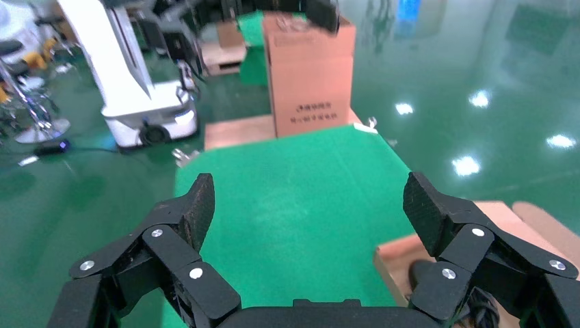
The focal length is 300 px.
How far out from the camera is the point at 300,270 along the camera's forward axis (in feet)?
1.845

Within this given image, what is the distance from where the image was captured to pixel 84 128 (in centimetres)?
204.7

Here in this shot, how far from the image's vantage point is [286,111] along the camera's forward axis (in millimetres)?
1305

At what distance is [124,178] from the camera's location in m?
1.619

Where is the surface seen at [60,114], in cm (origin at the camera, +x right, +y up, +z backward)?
(-174.2, 39.9, -222.3)

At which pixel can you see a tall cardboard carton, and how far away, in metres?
[312, 72], 1.211 metres

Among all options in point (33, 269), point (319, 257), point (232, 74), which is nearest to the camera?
point (319, 257)

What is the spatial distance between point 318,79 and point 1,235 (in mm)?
1595

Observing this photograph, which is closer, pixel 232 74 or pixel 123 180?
pixel 123 180

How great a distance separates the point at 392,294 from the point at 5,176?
2.164 m

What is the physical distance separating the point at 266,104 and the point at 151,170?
0.873 m

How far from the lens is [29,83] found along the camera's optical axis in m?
2.675

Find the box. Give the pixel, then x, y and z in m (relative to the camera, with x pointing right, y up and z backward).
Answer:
(404, 253), at (0.214, -0.164, -0.564)

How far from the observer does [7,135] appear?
2045 millimetres

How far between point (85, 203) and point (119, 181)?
0.188 m

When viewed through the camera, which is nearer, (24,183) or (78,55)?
(24,183)

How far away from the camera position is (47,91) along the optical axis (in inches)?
100.14

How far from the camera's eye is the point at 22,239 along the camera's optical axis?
4.381 ft

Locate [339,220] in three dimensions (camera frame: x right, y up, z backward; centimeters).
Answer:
(10.4, -11.6, -65.2)
